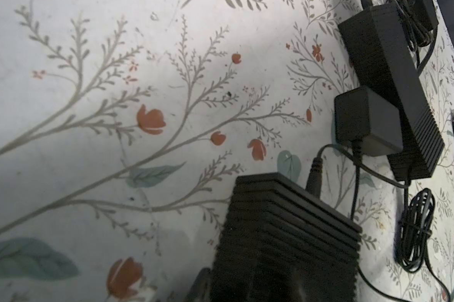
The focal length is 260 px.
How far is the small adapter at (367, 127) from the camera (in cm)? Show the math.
True size ≈ 4.9 cm
Endpoints: (363, 85), (371, 156)
Size in the image = √((371 − 363)² + (156 − 85)²) = 71 px
Depth = focal length × true size / size in the image = 260 × 4.9 / 71 = 17.9 cm
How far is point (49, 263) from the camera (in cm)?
7.6
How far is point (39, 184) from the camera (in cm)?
7.8
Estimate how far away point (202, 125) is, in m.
0.118
